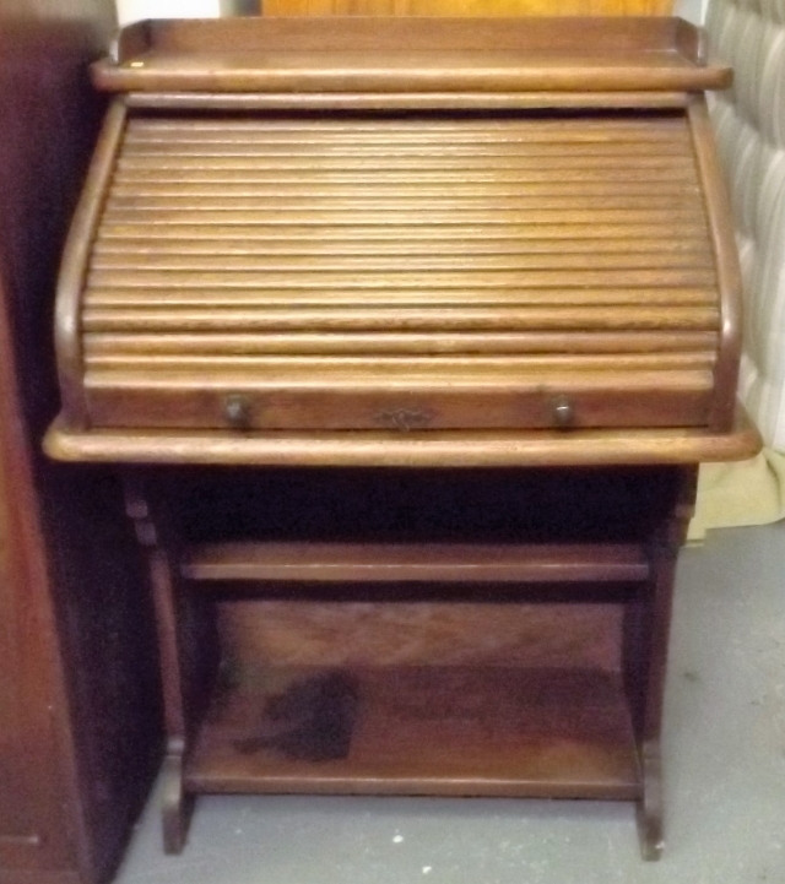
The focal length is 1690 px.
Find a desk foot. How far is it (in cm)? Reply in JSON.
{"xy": [650, 806], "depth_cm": 230.8}
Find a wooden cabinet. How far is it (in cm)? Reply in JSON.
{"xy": [409, 386], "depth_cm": 196.0}
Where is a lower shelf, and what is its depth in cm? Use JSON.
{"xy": [421, 733], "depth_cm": 243.5}
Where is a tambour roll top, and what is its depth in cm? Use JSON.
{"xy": [401, 231], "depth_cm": 201.6}
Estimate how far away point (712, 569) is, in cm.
301.9
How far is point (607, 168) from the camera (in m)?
2.065
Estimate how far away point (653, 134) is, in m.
2.086
